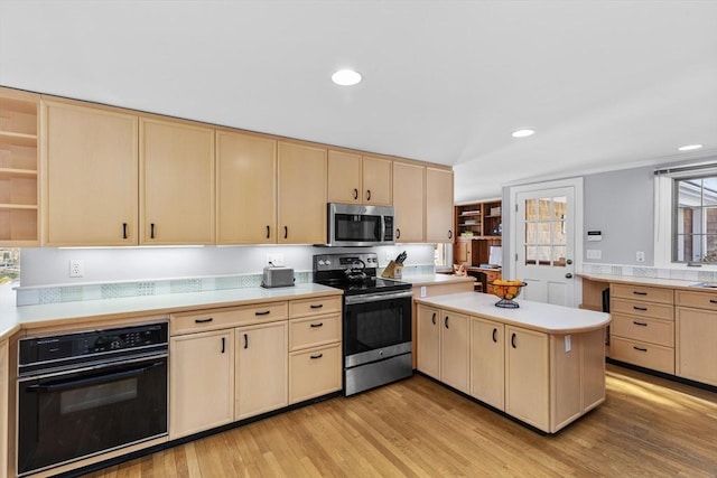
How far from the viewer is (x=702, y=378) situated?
312 cm

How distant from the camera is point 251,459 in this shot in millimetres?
2156

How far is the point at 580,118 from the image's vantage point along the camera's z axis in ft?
8.29

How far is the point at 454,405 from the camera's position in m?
2.83

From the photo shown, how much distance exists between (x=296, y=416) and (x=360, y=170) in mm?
2274

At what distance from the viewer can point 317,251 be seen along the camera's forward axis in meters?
3.49

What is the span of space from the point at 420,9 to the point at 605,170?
156 inches

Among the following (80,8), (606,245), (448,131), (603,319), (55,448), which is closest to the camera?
(80,8)

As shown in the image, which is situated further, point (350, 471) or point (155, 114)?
point (155, 114)

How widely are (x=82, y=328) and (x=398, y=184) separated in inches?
115

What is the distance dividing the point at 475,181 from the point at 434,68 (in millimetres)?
3810

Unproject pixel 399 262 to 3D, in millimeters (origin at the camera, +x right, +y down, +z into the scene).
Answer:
(441, 254, 3742)

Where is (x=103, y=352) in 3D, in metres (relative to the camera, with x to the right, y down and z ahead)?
(-1.49, 0.66, 2.03)

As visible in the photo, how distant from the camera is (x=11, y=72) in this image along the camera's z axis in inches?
72.5

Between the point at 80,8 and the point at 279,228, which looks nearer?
the point at 80,8

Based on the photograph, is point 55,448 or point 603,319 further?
point 603,319

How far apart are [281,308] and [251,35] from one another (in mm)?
1835

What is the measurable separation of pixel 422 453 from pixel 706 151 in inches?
157

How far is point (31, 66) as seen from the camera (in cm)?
179

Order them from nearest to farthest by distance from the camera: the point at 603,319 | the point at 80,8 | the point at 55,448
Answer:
the point at 80,8
the point at 55,448
the point at 603,319

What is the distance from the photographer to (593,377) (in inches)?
104

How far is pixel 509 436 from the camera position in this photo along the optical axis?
238cm

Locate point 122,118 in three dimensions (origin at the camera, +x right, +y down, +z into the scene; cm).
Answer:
(-160, -82, 235)
